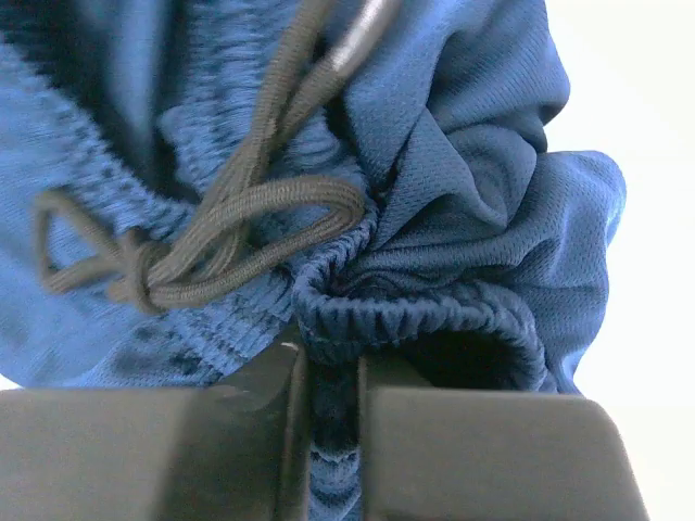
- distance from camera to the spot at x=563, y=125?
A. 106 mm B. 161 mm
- B. 161 mm
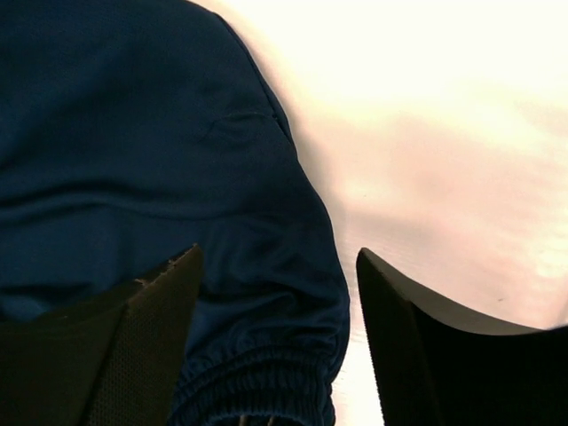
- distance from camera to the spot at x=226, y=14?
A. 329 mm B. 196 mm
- B. 196 mm
